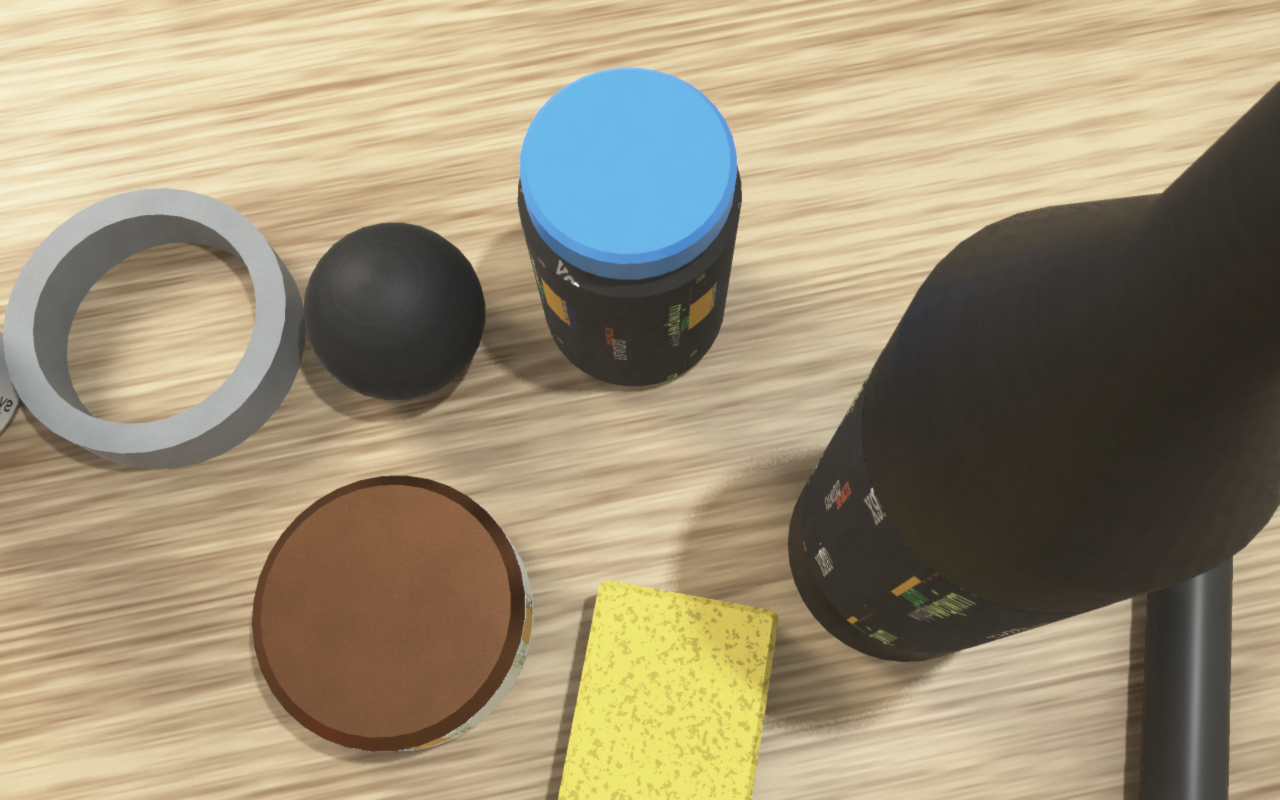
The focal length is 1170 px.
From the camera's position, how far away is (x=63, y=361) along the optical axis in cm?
41.9

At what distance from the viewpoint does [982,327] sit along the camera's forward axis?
200 millimetres

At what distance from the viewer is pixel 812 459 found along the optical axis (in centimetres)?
40.8

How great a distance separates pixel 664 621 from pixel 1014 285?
20.0 cm

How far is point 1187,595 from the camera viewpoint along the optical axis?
37.0cm

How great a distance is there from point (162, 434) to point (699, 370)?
0.183 meters

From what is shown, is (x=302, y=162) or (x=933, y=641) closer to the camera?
(x=933, y=641)

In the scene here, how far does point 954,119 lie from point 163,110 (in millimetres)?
302

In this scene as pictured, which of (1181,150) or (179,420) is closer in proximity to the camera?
(179,420)

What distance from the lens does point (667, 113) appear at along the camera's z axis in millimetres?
322

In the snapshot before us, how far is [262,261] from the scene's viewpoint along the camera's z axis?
40.6cm

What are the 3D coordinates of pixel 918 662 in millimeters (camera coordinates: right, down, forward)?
(92, 87, 388)

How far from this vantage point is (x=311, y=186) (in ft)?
1.444

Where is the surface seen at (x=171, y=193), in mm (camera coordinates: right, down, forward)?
(-165, -73, 414)

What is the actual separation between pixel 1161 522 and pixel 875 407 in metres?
0.064

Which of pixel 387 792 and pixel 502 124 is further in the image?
pixel 502 124

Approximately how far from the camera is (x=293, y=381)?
41.8 centimetres
